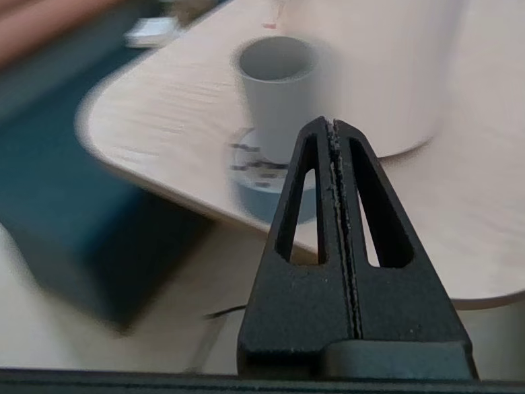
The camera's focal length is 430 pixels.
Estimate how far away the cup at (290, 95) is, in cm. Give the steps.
True size ~ 6.4 cm
Endpoints: (248, 107), (316, 89)
Size in pixels = sqrt((316 - 248)**2 + (107 - 89)**2) = 70 px
Distance = focal length * true size / size in pixels = 430 * 6.4 / 70 = 39.3 cm
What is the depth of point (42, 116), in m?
1.14
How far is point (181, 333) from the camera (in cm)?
106.6
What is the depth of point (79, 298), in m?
1.00
